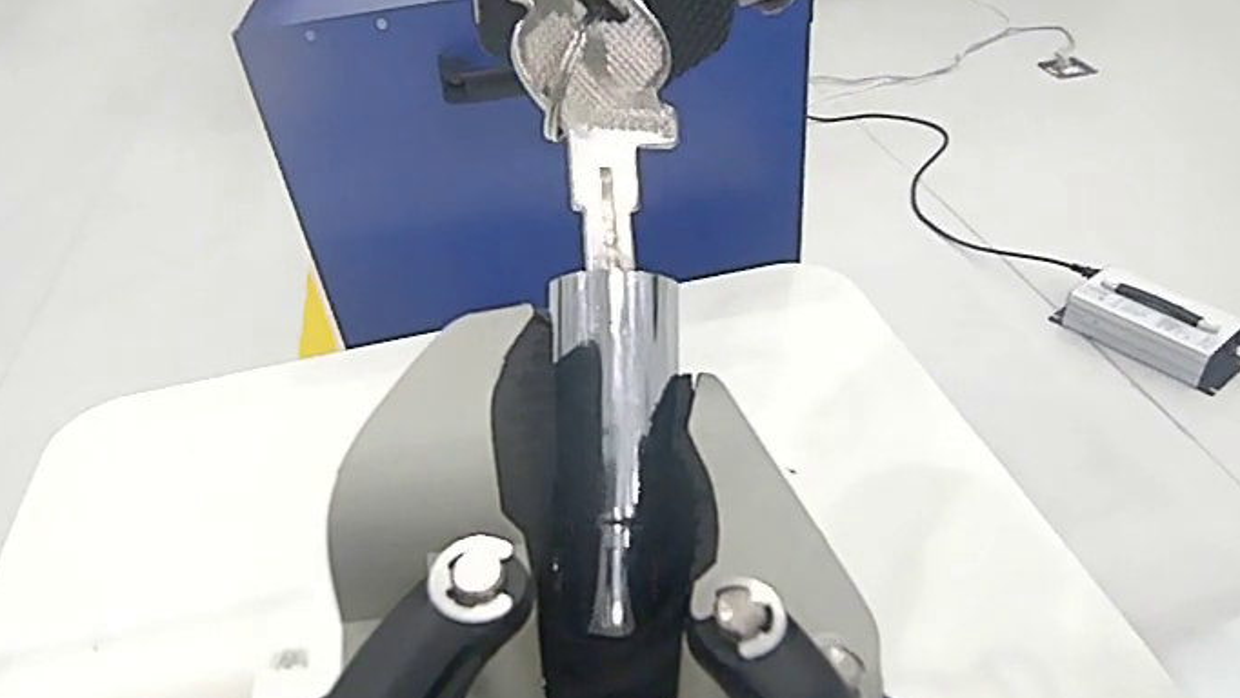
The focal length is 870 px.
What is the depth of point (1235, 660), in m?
0.667
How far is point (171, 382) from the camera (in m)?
1.637
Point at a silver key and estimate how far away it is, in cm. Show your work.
Position in the image: (591, 53)
Opposite edges: (546, 123), (664, 81)
Span in the image = sqrt((664 - 546)^2 + (123 - 81)^2) = 125 px
True span ≈ 2.0 cm
Distance from the camera = focal length * true span / span in the image = 870 * 2.0 / 125 = 13.9 cm
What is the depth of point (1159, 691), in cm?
38.6
